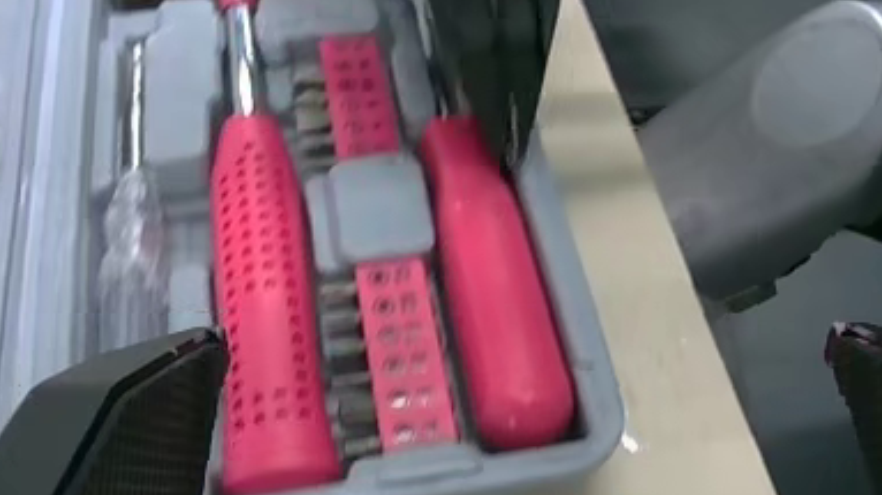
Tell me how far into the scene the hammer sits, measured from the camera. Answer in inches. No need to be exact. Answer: 8
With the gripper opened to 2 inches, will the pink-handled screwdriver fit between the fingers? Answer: Yes.
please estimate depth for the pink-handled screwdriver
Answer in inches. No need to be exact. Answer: 8
